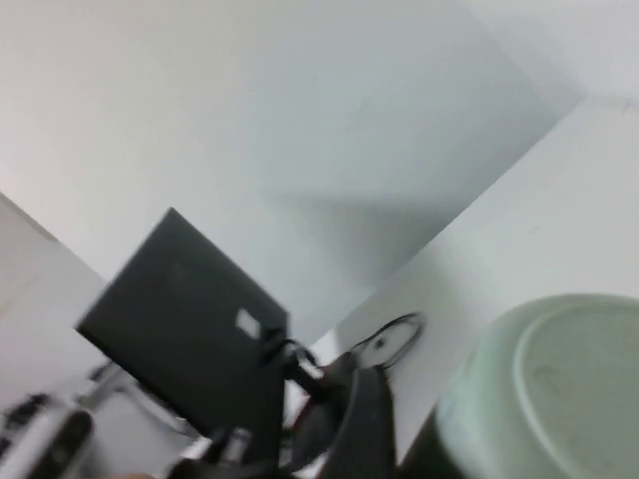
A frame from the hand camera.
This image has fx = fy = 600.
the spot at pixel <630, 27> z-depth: 772 millimeters
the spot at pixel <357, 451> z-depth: 87 millimeters
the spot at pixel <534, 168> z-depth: 1019 millimeters
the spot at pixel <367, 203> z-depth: 1058 millimeters
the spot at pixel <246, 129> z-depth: 980 millimeters
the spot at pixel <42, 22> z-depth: 891 millimeters
